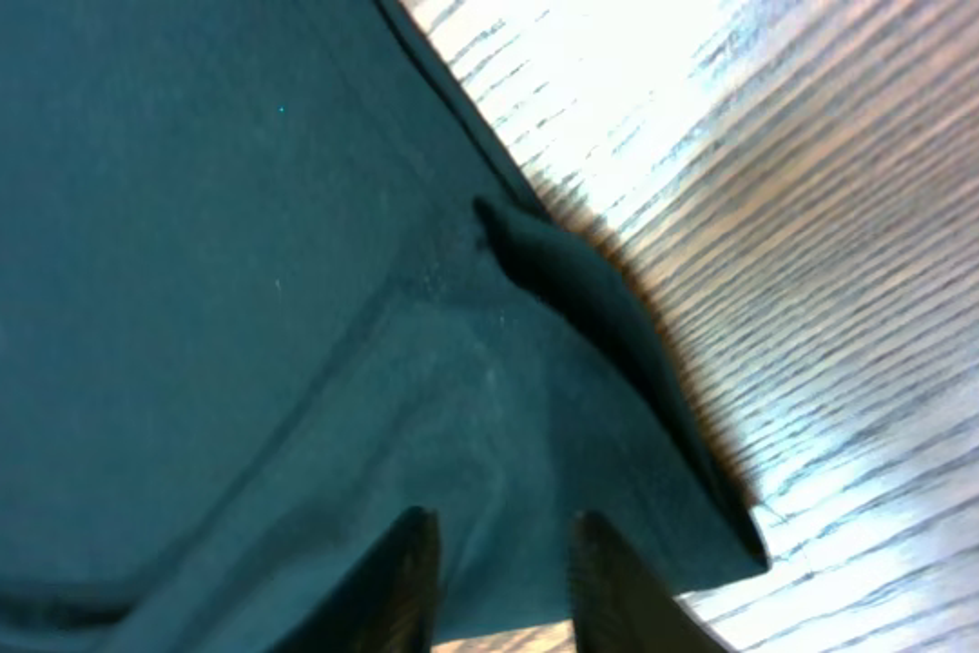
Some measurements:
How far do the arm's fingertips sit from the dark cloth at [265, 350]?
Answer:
12.1 cm.
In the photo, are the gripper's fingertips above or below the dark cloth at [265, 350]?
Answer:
Below.
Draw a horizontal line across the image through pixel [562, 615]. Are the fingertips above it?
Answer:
Yes.
